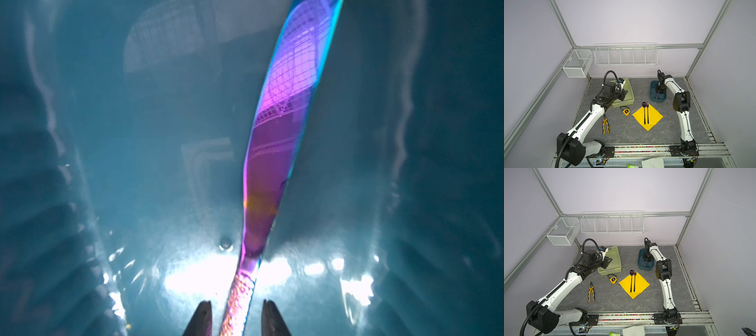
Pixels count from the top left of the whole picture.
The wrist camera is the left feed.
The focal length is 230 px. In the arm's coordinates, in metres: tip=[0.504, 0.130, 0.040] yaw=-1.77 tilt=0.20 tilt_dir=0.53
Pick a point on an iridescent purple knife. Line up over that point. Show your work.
Iridescent purple knife: pixel (279, 134)
Spot straight below the gripper: (235, 299)
Error right in the picture ≈ 0.015 m
Error up in the picture ≈ 0.066 m
Picture right, in the arm's axes = (cos(yaw), sin(yaw)) = (cos(-1.77), sin(-1.77)) = (-0.198, -0.980)
Picture up, in the arm's axes = (-sin(yaw), cos(yaw)) = (0.980, -0.198)
Move = error right × picture right + error up × picture up = 0.015 × (-0.198, -0.980) + 0.066 × (0.980, -0.198) = (0.062, -0.028) m
Target = tip + move = (0.504, 0.130) + (0.062, -0.028) = (0.566, 0.102) m
Length of the move = √(0.062² + (-0.028)²) = 0.068 m
Lined up before moving (within 0.02 m)? 0.068 ≥ 0.02, so no
